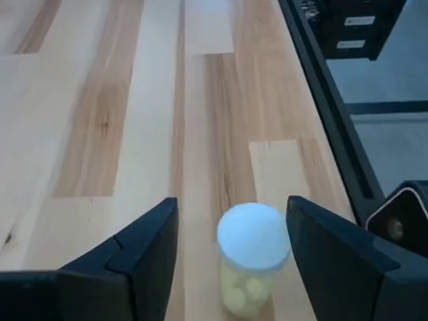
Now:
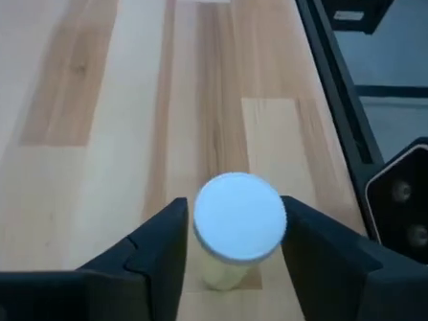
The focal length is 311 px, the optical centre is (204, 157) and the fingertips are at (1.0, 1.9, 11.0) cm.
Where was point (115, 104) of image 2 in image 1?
[135, 156]
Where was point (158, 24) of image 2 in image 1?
[170, 77]
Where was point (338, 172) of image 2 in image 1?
[341, 207]
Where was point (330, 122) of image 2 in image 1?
[331, 157]
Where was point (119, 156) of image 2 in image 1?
[141, 203]
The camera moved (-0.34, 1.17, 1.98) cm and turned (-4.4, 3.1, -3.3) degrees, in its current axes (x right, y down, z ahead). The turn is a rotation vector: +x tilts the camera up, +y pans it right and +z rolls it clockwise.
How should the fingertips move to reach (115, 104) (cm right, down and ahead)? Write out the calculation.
Same point in image 1: (135, 156)
Lens distortion: small
Without the rotation = (135, 156) rotated by (4.4, -3.1, 3.3) degrees = (118, 127)
Disparity in y = 127 − 104 = 23 px
Pixels from centre = 127 − 157 = -30 px
Depth = (focal length × move down − pixels from centre × move ahead) / disparity = (311 × 1.17 − (-30) × 1.98) / 23 = (363.87 − (-59.4)) / 23 = 423.27 / 23 = 18.4 cm
Right of the camera = (x − centre x) × depth / focal length = (115 − 204) × 18.4 / 311 = -5.3 cm
Down from the camera = (y − centre y) × depth / focal length = (104 − 157) × 18.4 / 311 = -3.1 cm
From the fingertips = (right, down, depth) − fingertips = (-5.3, -3.1, 18.4) − (1.0, 1.9, 11.0) = (-6.3, -5.0, 7.4) cm
Would the fingertips close on that exact spot? no
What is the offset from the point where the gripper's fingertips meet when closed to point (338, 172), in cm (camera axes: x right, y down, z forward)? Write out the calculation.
Same point in image 1: (341, 207)
Lens distortion: small
Without the rotation = (341, 207) rotated by (4.4, -3.1, 3.3) degrees = (318, 189)
Disparity in x = 318 − 338 = -20 px
Pixels from centre = 318 − 204 = 114 px
Depth = (focal length × move right − pixels from centre × move ahead) / disparity = (311 × (-0.34) − 114 × 1.98) / (-20) = (-105.74 − 225.72) / (-20) = -331.46 / (-20) = 16.6 cm
Right of the camera = (x − centre x) × depth / focal length = (338 − 204) × 16.6 / 311 = 7.2 cm
Down from the camera = (y − centre y) × depth / focal length = (172 − 157) × 16.6 / 311 = 0.8 cm
From the fingertips = (right, down, depth) − fingertips = (7.2, 0.8, 16.6) − (1.0, 1.9, 11.0) = (6.2, -1.1, 5.6) cm
Would the fingertips close on that exact spot? no
